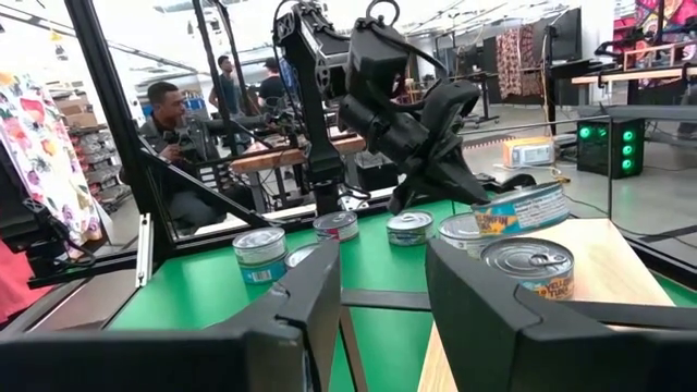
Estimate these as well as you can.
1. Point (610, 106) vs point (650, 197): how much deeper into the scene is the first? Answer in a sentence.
How much farther point (610, 106) is than point (650, 197) from the camera: 24.8 in.
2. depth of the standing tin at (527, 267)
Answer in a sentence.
The camera is separated from the standing tin at (527, 267) by 13.1 in.
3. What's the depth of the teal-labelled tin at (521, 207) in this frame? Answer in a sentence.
The distance between the lens and the teal-labelled tin at (521, 207) is 12.8 in.
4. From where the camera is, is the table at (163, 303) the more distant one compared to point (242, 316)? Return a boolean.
True
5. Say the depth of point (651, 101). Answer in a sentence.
The camera is separated from point (651, 101) by 127.2 in.
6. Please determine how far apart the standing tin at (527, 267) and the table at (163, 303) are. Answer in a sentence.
The distance separating the standing tin at (527, 267) and the table at (163, 303) is roughly 20.9 in.
